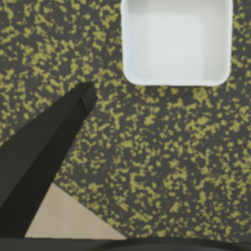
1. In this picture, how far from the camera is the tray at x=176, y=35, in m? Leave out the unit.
0.18
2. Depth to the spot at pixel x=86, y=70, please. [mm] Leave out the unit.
233
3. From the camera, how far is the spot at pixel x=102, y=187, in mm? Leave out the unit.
287
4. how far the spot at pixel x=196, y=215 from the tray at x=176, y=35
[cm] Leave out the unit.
22
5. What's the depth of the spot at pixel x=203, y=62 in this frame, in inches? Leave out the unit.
7
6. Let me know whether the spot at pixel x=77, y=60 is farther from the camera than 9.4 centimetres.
Yes.
